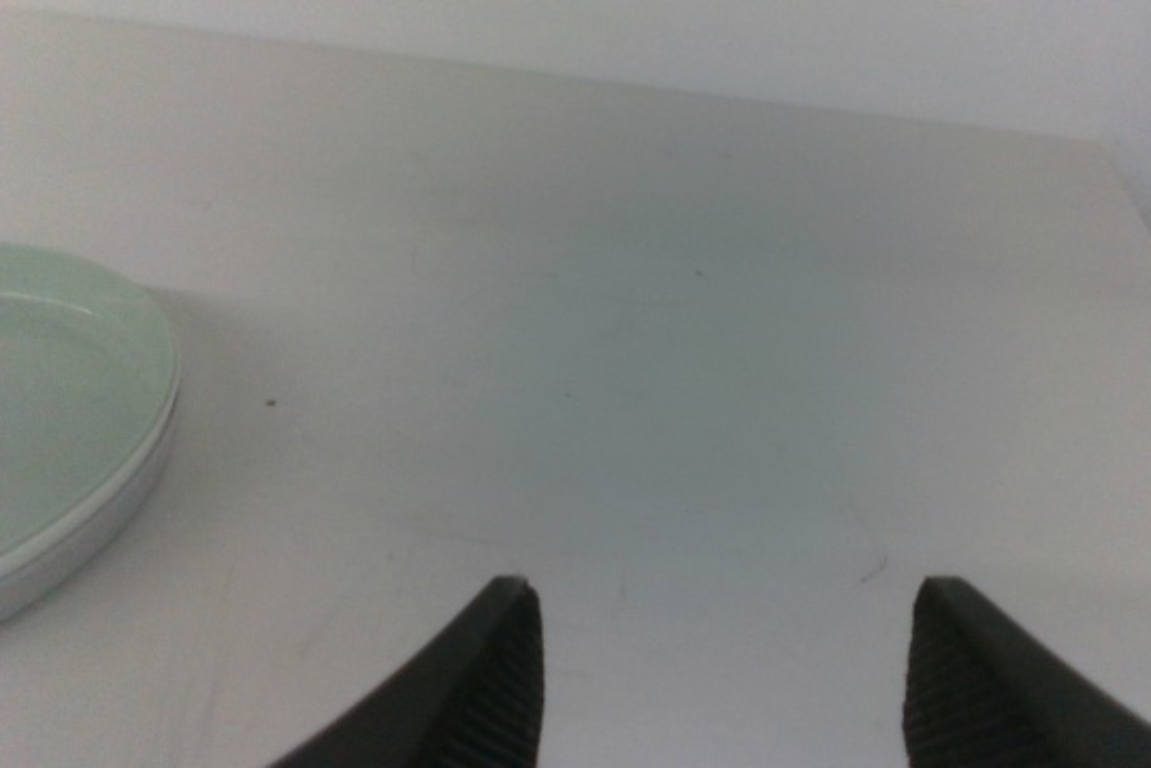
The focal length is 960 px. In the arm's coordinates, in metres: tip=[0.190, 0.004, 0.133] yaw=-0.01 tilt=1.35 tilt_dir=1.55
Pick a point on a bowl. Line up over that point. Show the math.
Bowl: at (65, 406)
Spot straight below the gripper: below the image
Error right in the image ≈ -0.203 m
Error up in the image ≈ 0.176 m
Image right, in the arm's axes = (cos(yaw), sin(yaw)) = (cos(-0.01), sin(-0.01)) = (1.000, -0.010)
Image up, in the arm's axes = (-sin(yaw), cos(yaw)) = (0.010, 1.000)
Move = error right * image right + error up * image up = -0.203 * (1.000, -0.010) + 0.176 * (0.010, 1.000) = (-0.201, 0.178) m
New position = tip + move = (0.190, 0.004) + (-0.201, 0.178) = (-0.011, 0.182) m
Distance to move = sqrt((-0.201)^2 + 0.178^2) = 0.268 m
Already lined up (within 0.02 m)? 0.268 >= 0.02, so no
